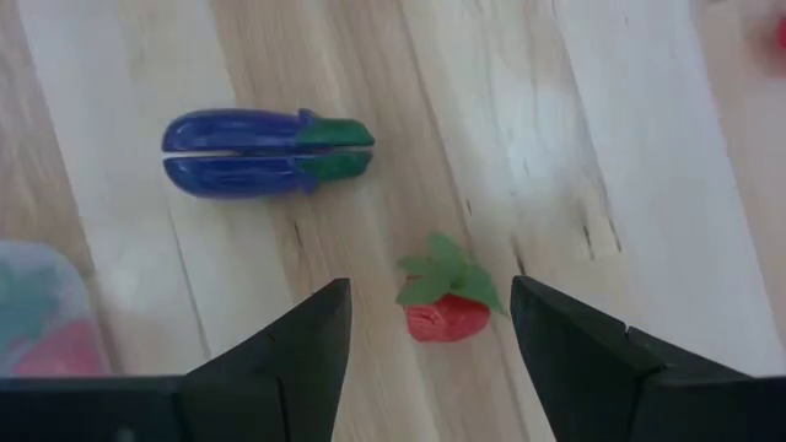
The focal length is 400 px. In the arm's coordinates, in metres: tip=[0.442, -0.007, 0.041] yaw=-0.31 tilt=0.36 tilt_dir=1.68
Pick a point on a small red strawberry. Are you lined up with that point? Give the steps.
Small red strawberry: at (448, 311)
Going straight down, the gripper lands at: (438, 277)
Offset right in the image ≈ 0.004 m
Offset up in the image ≈ -0.009 m
Image right, in the arm's axes = (cos(yaw), sin(yaw)) = (cos(-0.31), sin(-0.31)) = (0.952, -0.305)
Image up, in the arm's axes = (-sin(yaw), cos(yaw)) = (0.305, 0.952)
Move = offset right × image right + offset up × image up = 0.004 × (0.952, -0.305) + (-0.009) × (0.305, 0.952) = (0.001, -0.010) m
Target = tip + move = (0.442, -0.007) + (0.001, -0.010) = (0.443, -0.017) m
Length of the move = √(0.001² + (-0.010)²) = 0.010 m
Lined up (within 0.02 m)? 0.010 < 0.02, so yes
